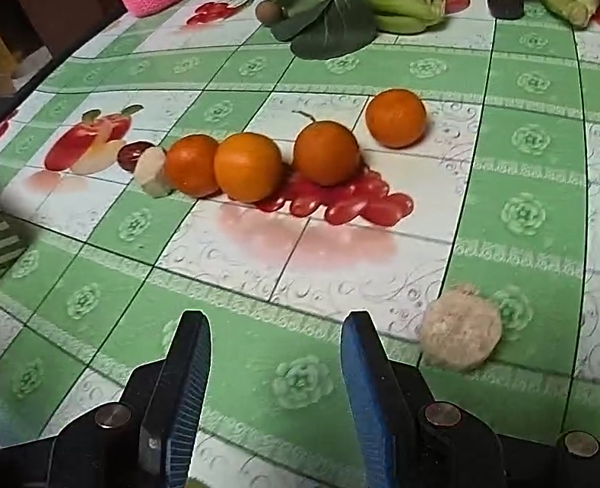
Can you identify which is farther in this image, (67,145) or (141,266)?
(67,145)

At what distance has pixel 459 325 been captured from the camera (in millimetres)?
152

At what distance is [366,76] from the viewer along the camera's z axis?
0.282 meters

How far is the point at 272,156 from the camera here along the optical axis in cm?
22.1

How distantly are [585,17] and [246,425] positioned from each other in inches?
12.55

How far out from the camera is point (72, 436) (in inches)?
2.78

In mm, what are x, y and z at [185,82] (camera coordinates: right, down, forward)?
(-87, -124, 339)

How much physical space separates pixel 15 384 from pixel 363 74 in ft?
0.891

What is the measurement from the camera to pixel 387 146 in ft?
0.782

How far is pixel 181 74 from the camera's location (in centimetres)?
35.0

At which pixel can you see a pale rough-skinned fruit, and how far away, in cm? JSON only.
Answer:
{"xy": [460, 327], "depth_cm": 15.2}

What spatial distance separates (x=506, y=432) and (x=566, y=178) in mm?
122

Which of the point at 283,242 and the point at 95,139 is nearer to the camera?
the point at 283,242

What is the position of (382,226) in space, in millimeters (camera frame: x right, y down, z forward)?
(37, -8, 209)

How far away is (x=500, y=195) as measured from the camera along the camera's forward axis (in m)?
0.202

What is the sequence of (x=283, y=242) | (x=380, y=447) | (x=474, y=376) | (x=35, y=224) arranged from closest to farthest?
(x=380, y=447) → (x=474, y=376) → (x=283, y=242) → (x=35, y=224)

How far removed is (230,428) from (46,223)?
0.196m

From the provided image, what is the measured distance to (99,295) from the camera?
228mm
